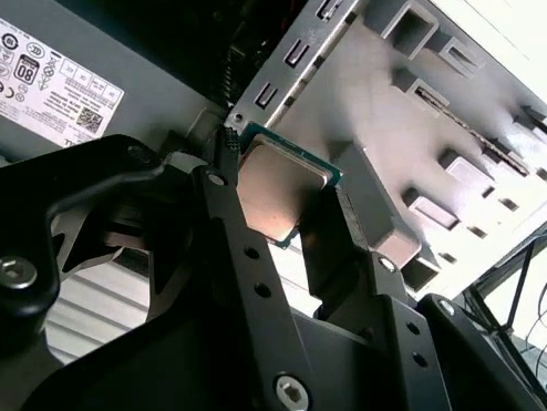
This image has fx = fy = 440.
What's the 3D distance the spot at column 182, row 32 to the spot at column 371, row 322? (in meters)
roughly 0.269 meters
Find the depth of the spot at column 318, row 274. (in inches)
5.4 inches or so.
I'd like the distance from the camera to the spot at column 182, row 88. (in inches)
Close to 8.0 inches.
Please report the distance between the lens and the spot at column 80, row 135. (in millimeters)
Depth: 210 millimeters.
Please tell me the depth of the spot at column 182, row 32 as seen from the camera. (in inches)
Maybe 12.1 inches.
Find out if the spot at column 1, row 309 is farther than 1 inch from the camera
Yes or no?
Yes
